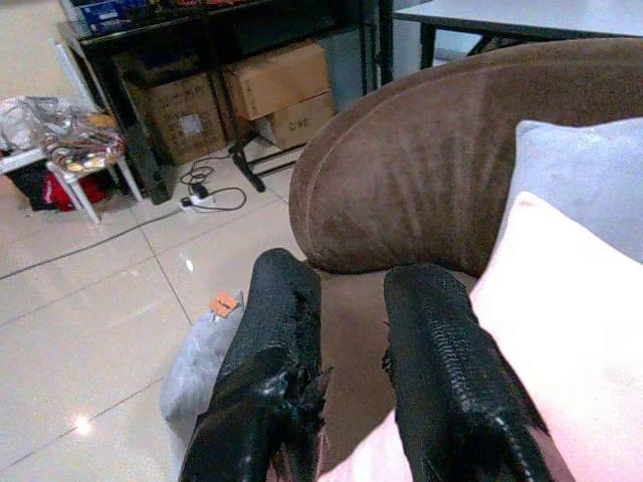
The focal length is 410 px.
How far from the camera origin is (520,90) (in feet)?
1.832

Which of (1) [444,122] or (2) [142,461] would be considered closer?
(1) [444,122]

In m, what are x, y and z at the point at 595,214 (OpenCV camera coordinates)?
(0.270, -0.021, 0.401)

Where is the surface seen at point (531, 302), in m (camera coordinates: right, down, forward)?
(0.157, 0.050, 0.304)

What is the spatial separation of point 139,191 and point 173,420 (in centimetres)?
136.7

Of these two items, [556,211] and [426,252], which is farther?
[426,252]

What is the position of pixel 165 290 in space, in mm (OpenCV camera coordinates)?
(-498, 174, 1301)

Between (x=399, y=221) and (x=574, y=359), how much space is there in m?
0.404

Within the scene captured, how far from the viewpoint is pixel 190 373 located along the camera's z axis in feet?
2.064

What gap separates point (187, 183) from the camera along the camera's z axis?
6.005 feet

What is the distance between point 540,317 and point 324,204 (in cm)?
40.2

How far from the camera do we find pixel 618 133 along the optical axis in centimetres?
42.8

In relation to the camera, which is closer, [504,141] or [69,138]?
[504,141]

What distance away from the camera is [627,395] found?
250 mm

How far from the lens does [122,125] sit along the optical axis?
154.4 centimetres

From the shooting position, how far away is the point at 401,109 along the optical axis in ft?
2.039

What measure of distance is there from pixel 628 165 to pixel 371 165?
0.325 meters

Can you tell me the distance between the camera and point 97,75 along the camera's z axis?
143.1 cm

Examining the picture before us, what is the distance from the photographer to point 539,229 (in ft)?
1.070

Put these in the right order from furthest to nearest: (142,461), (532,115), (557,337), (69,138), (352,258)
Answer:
(69,138) > (142,461) > (352,258) > (532,115) > (557,337)

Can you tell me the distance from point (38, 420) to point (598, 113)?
1.300 m

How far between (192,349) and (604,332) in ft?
1.849

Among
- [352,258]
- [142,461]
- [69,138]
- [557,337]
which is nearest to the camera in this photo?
[557,337]
